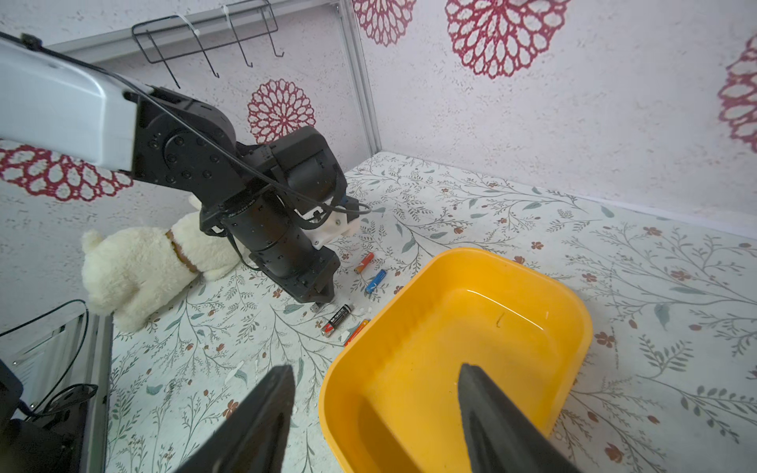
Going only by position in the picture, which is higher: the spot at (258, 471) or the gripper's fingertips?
The gripper's fingertips
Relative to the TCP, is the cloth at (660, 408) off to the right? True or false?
True
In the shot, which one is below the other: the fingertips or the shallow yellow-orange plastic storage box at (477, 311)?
The fingertips
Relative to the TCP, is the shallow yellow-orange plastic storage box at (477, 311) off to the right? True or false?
True
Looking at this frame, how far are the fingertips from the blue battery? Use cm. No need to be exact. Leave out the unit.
32
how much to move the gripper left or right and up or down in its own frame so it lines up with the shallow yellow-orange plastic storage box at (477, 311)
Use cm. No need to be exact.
right 13 / down 15
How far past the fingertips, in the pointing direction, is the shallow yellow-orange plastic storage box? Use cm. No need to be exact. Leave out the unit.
20
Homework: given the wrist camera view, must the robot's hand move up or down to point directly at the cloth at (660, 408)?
down
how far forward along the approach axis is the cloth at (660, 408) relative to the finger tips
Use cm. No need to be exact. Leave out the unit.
8
